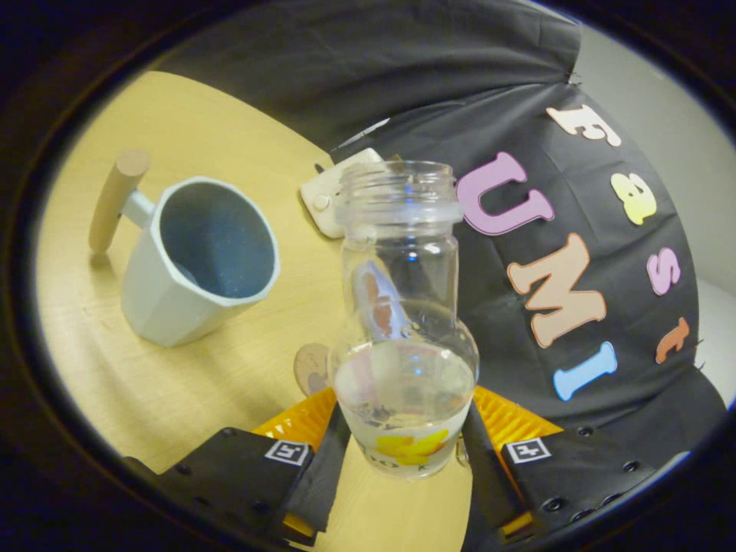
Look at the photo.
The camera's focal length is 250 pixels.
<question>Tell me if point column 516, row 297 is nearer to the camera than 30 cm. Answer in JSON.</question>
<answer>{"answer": false}</answer>
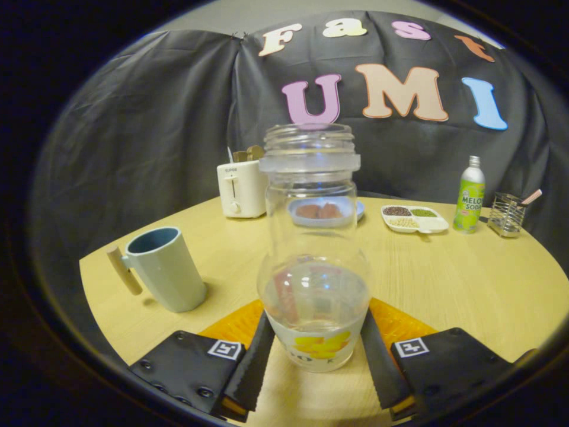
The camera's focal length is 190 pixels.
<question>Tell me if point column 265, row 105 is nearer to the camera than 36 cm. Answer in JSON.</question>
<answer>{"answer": false}</answer>
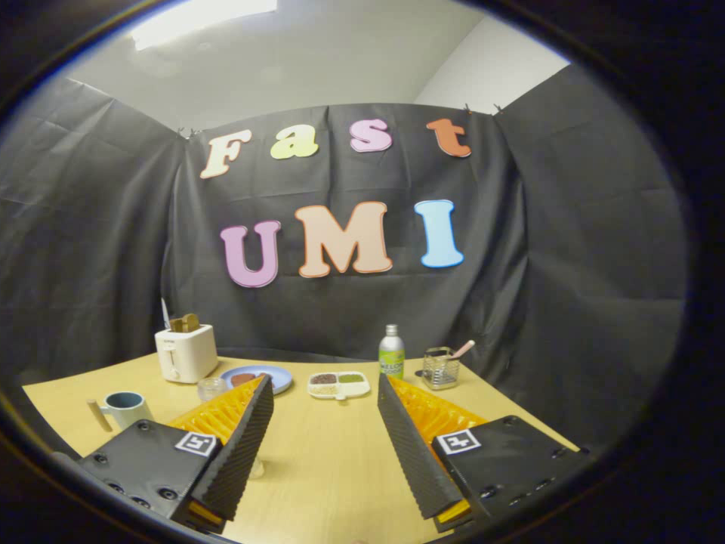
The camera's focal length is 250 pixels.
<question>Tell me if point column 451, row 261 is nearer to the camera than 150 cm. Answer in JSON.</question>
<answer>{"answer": true}</answer>
